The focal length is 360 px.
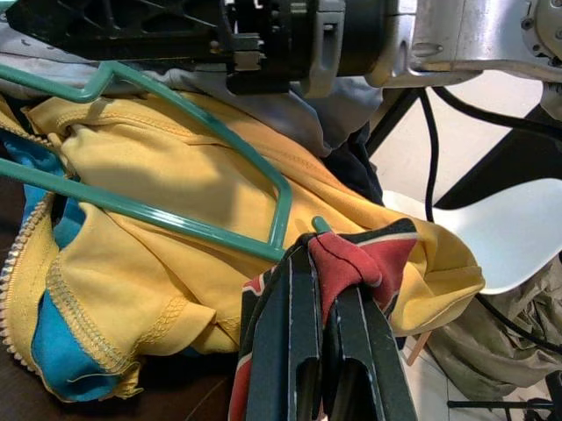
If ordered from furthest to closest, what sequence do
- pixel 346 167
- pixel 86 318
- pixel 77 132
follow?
pixel 346 167
pixel 77 132
pixel 86 318

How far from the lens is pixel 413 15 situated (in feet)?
0.519

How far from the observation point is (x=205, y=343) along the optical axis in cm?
14.5

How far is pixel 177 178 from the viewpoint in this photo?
191 millimetres

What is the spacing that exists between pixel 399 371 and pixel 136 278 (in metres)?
0.110

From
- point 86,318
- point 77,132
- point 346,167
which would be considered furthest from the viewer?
point 346,167

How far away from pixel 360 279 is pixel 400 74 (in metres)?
0.127

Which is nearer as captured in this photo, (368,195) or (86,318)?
(86,318)

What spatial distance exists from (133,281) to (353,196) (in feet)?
0.508

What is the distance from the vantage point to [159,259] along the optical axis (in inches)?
5.97

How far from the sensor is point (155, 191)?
185 mm

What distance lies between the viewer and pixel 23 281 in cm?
13.5

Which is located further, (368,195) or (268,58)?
(368,195)

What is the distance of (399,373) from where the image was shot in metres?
0.067

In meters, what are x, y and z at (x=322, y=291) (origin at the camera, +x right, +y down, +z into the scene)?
(0.009, 0.018, 0.080)

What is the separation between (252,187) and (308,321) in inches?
5.80

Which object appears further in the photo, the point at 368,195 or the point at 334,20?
the point at 368,195

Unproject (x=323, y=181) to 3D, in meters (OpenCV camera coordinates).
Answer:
(0.027, -0.019, 0.243)

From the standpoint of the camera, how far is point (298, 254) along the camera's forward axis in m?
0.090

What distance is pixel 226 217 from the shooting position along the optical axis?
0.196 metres

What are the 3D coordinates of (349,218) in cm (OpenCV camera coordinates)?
(4.5, 0.7, 24.3)

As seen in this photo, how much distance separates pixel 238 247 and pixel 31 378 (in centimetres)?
8.8

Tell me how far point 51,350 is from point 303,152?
7.19 inches
